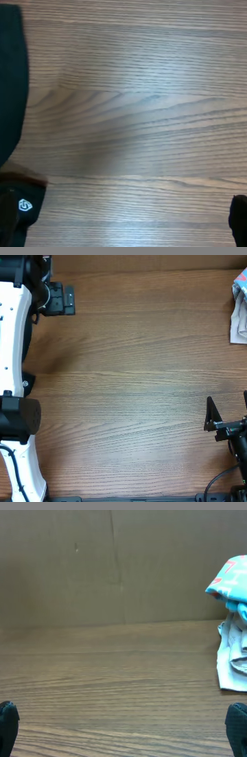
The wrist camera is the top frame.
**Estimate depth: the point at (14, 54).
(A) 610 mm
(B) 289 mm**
B

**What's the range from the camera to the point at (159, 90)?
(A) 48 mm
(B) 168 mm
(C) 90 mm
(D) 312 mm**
D

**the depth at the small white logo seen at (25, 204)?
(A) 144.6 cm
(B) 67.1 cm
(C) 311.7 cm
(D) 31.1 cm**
D

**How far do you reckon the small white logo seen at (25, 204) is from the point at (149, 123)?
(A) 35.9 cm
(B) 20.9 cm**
B

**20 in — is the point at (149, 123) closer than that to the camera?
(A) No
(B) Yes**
B

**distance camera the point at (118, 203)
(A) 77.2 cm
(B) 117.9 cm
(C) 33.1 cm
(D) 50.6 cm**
C

